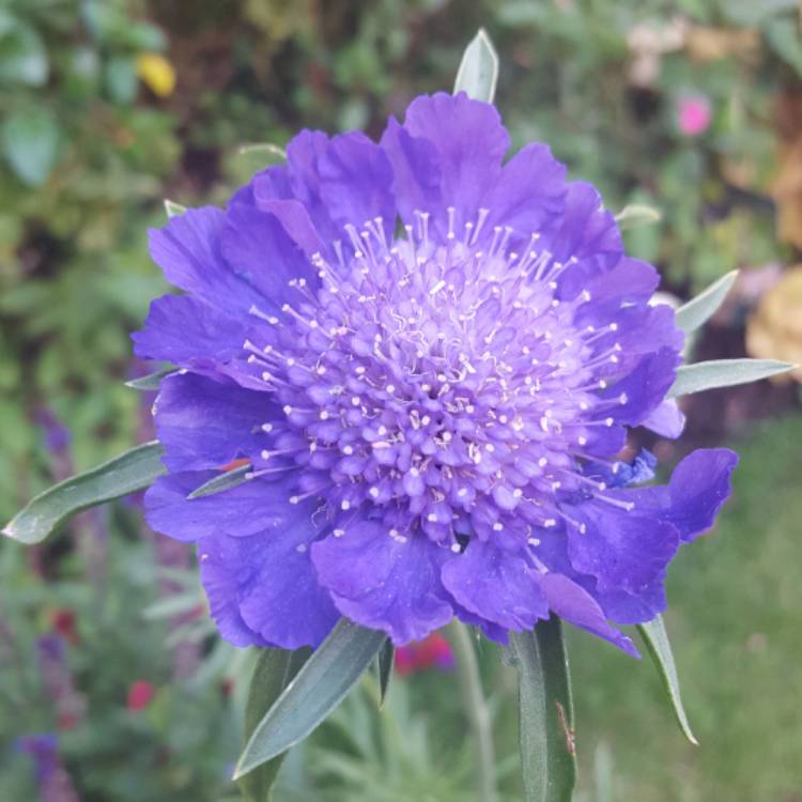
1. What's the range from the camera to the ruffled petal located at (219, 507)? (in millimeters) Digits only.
158
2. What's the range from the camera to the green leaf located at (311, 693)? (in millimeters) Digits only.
149
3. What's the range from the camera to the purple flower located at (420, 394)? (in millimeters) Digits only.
161
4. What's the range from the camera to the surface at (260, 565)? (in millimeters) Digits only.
157
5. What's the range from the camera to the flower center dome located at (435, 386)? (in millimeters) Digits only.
163
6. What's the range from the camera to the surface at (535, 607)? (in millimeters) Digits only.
150
